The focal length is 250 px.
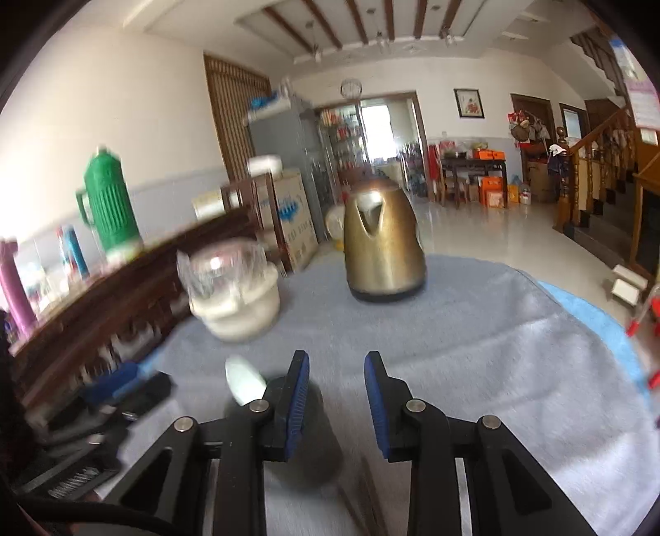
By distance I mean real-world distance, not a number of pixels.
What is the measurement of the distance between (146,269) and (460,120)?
4.68 meters

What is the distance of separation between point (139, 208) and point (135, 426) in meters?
1.59

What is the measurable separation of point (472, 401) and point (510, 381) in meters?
0.05

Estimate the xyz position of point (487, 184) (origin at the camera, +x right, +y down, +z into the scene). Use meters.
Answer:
(2.348, -1.628, 3.104)

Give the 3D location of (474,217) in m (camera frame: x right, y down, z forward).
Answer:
(1.776, -0.928, 2.767)

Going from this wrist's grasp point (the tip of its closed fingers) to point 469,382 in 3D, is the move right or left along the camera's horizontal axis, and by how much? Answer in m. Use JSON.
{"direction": "right", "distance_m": 0.146}

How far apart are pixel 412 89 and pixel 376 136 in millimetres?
1151

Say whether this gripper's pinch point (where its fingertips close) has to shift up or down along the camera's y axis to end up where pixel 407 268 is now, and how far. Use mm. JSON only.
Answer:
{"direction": "up", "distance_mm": 75}

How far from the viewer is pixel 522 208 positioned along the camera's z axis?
9.589 ft

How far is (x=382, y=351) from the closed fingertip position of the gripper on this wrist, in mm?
200

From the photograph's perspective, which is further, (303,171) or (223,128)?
(303,171)

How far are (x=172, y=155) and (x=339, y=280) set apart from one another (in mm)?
1892

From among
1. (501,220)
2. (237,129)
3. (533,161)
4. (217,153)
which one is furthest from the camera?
(533,161)

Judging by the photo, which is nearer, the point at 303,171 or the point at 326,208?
the point at 303,171

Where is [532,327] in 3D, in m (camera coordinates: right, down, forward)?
(0.274, 0.050, 0.268)

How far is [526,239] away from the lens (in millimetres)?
1947

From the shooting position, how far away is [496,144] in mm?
3166

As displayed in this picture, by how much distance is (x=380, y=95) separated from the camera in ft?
10.74

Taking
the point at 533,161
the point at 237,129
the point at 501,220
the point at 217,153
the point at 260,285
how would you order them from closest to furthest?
1. the point at 260,285
2. the point at 217,153
3. the point at 237,129
4. the point at 501,220
5. the point at 533,161

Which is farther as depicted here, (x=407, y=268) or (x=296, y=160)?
(x=296, y=160)

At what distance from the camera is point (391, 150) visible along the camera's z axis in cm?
401.3

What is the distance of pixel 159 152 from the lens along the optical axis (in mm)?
1342

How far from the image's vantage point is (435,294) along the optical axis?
0.41 m

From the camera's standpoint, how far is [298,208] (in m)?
2.27

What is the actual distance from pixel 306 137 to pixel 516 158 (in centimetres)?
364.2

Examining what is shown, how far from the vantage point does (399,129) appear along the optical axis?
3.75 metres

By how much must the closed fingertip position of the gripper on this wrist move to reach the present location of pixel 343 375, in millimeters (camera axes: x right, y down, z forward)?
(11, 64, 162)
